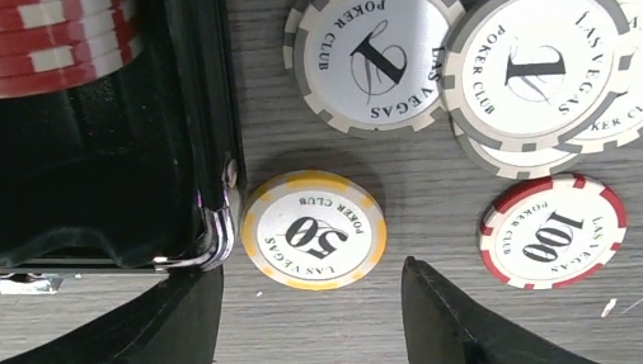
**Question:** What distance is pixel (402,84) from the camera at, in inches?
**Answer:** 5.0

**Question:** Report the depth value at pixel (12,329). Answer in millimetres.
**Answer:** 187

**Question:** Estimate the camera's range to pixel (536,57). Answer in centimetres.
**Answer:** 11.8

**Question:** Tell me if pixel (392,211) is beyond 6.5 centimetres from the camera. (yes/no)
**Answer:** Yes.

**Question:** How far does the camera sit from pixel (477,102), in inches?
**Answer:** 4.9

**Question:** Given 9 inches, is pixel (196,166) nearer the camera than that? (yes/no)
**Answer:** Yes.

